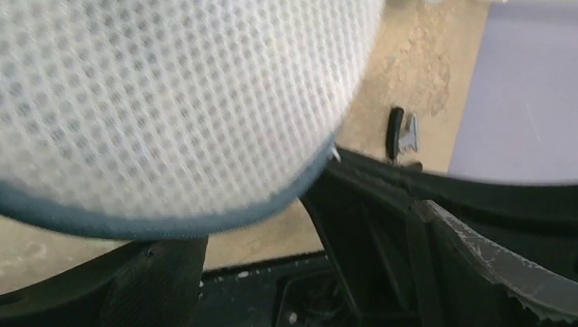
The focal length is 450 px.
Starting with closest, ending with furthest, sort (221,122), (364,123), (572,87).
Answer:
1. (221,122)
2. (364,123)
3. (572,87)

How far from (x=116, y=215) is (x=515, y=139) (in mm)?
650

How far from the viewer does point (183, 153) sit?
10.8 cm

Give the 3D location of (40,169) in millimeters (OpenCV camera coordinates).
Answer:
(-43, 1, 82)

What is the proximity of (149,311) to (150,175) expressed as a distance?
3.2cm

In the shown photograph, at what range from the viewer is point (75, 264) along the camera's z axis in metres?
0.259

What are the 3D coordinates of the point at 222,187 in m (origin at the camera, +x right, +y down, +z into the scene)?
(-0.017, 0.006, 0.118)

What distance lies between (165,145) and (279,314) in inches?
12.86

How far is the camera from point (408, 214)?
0.532ft

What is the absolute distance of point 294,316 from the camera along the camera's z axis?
0.417 metres

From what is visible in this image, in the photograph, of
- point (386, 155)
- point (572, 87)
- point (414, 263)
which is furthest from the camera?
point (572, 87)

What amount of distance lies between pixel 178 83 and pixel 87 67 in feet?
0.070

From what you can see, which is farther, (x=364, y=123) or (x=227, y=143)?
(x=364, y=123)

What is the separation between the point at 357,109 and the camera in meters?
0.427

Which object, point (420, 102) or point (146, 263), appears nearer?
point (146, 263)

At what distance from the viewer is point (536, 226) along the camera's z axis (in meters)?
0.155

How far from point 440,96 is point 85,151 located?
54.0 centimetres

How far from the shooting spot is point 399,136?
48.6 cm

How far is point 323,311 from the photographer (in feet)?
1.477

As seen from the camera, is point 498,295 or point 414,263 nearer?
point 498,295

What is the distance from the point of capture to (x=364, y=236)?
180mm

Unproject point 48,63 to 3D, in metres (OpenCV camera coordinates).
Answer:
(-0.042, -0.018, 0.082)

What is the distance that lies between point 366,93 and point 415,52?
105mm
